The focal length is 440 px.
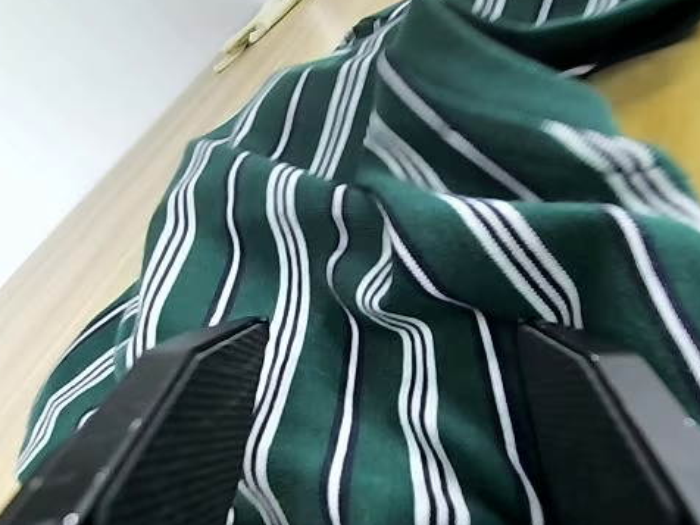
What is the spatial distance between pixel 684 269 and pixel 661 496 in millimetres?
45

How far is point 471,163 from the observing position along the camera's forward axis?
12.4 centimetres

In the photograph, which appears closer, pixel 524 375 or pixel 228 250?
pixel 524 375

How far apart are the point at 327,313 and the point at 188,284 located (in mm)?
54

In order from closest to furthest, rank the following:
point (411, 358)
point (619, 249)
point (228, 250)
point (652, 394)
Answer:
point (652, 394)
point (619, 249)
point (411, 358)
point (228, 250)

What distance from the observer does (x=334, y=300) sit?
0.422 ft

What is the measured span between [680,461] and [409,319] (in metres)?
0.07

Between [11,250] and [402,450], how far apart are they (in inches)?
26.05

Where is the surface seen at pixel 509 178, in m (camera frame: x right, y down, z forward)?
(0.043, -0.022, 0.116)

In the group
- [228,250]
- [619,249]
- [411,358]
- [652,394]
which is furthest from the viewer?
[228,250]

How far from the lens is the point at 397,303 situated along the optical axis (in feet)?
0.37

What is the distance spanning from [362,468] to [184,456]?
4.4cm

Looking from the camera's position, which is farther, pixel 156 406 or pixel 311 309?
pixel 311 309

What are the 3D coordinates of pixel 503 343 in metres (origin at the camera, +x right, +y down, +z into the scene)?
(0.034, 0.018, 0.096)

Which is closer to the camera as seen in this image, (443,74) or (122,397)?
(122,397)

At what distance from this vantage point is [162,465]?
0.202 feet

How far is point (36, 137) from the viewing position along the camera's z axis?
628 mm

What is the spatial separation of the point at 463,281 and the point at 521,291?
1.3 cm

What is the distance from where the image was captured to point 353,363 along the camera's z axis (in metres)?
0.12

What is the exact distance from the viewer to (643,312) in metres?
0.08

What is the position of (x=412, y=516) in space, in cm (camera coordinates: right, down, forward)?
(1.2, 5.0, 8.6)

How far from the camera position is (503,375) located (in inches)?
3.67

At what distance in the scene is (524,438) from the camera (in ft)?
0.28
